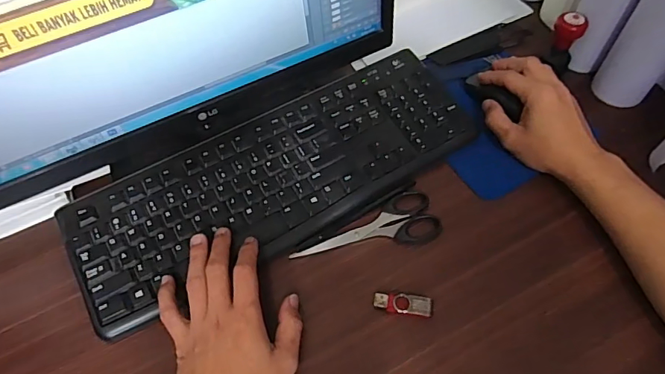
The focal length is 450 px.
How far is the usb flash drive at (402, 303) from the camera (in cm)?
41.0
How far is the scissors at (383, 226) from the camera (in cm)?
45.7
